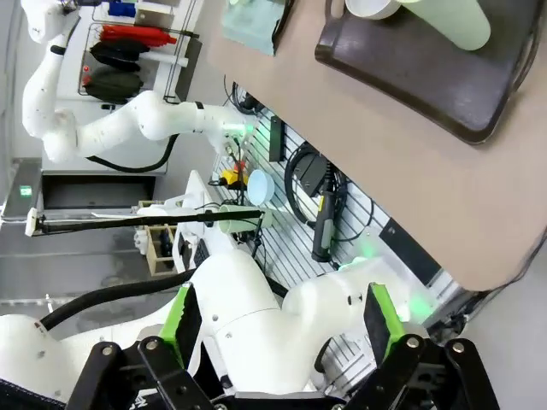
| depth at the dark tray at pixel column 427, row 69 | 39.2 centimetres |
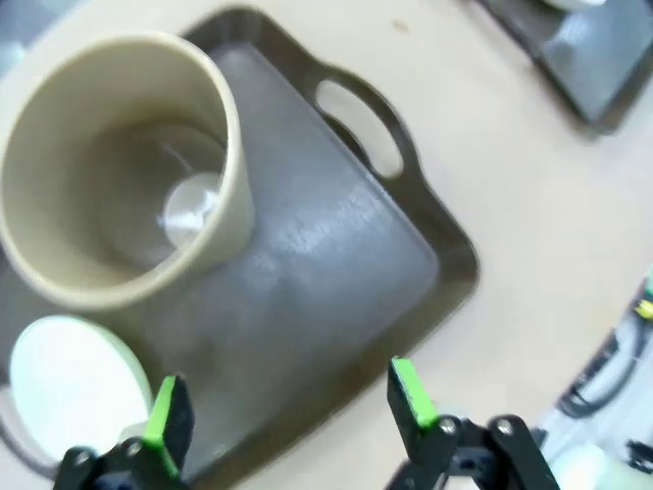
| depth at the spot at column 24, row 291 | 24.0 centimetres |
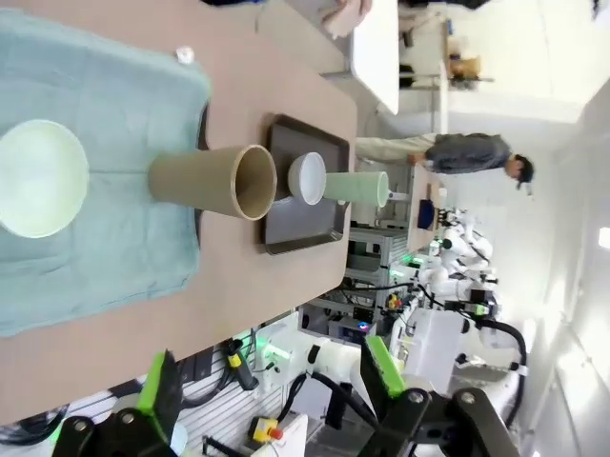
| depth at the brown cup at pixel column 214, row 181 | 36.8 centimetres |
